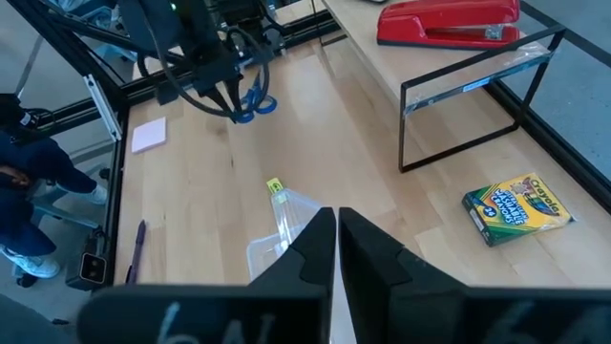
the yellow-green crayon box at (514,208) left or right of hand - Right.
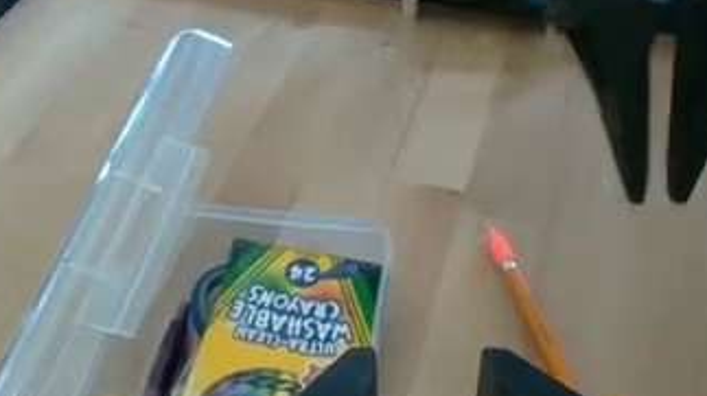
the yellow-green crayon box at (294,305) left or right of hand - Left.
